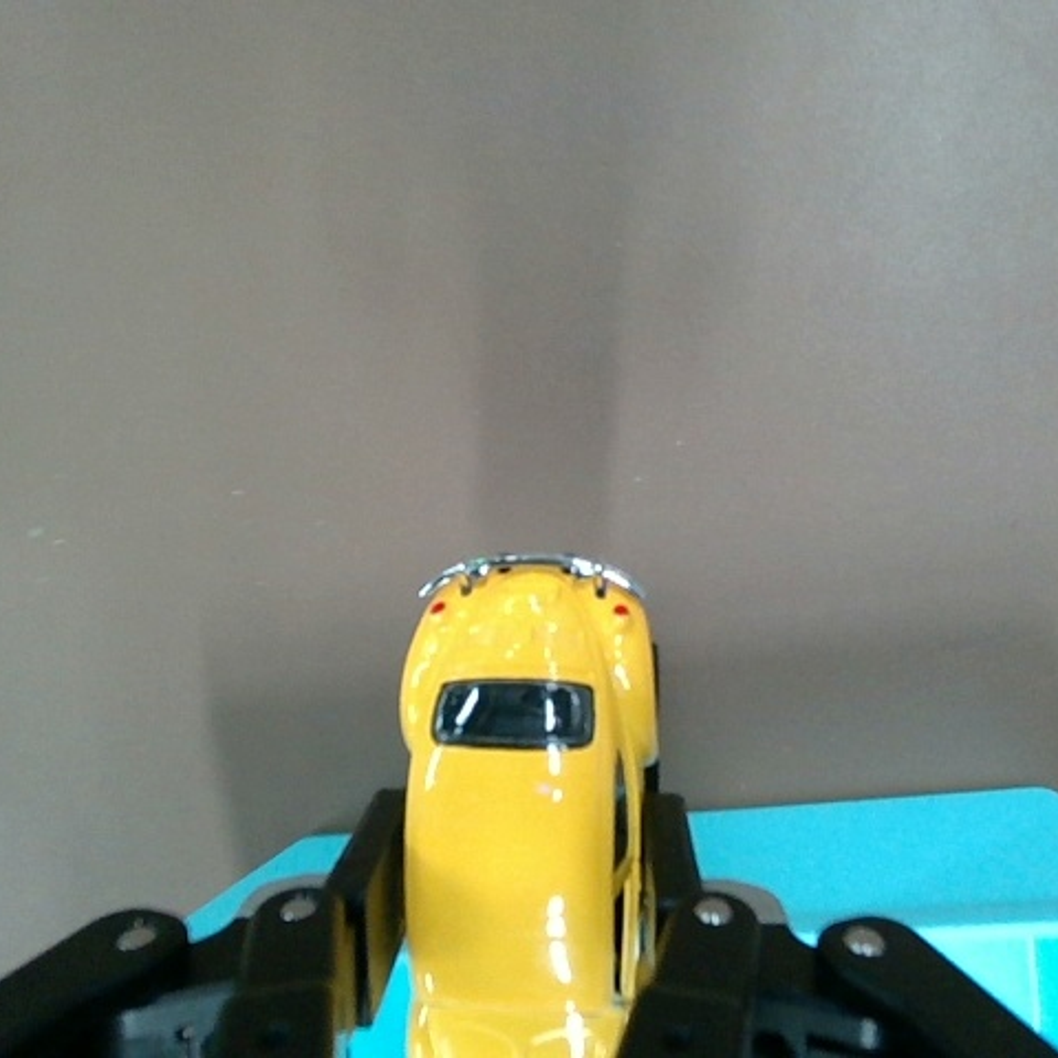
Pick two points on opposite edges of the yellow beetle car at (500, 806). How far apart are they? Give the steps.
True size ≈ 3.8 cm
Endpoints: (406, 806), (640, 806)
Size in pixels = 640 − 406 = 234 px
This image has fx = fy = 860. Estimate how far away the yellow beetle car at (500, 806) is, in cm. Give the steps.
Distance = focal length × true size / size in pixels = 860 × 3.8 / 234 = 14.0 cm
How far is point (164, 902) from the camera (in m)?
0.344
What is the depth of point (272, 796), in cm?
33.1
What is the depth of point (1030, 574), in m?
0.280
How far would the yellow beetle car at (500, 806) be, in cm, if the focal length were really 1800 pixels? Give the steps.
Distance = focal length × true size / size in pixels = 1800 × 3.8 / 234 = 29.2 cm
